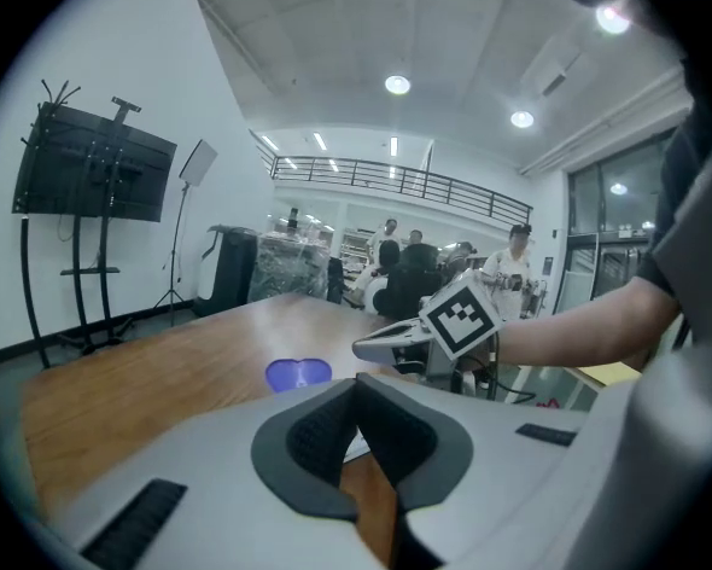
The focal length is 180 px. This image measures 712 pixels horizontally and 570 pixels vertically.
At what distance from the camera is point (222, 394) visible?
0.719 ft

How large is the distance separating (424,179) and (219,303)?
16.567 ft

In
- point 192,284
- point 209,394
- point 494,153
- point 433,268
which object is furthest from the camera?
point 494,153

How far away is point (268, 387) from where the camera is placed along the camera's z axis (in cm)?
27.2

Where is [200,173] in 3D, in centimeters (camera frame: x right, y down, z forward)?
(-139.4, -102.4, 119.5)

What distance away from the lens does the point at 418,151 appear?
4952 mm

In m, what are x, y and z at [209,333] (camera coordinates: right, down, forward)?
(-0.350, 0.116, 0.356)

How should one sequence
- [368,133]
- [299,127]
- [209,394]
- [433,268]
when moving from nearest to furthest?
[209,394]
[433,268]
[299,127]
[368,133]

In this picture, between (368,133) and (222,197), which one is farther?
(368,133)

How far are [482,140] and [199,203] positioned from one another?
614.6 cm

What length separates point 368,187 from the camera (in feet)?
13.779

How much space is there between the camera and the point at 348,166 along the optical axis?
174.72 inches

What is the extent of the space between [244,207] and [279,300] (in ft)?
7.425

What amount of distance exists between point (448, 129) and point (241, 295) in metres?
5.859

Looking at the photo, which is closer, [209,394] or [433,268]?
[209,394]

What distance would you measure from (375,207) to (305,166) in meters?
2.464

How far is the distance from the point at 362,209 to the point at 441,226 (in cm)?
200.1

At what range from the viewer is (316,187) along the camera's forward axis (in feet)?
13.651

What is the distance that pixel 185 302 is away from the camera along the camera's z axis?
1551mm

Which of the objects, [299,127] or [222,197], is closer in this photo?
[222,197]

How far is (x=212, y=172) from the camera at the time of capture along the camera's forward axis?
4.974 feet

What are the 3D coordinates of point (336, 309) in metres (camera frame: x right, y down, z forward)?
(-0.090, 0.112, 0.815)

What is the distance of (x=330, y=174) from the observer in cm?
454.5
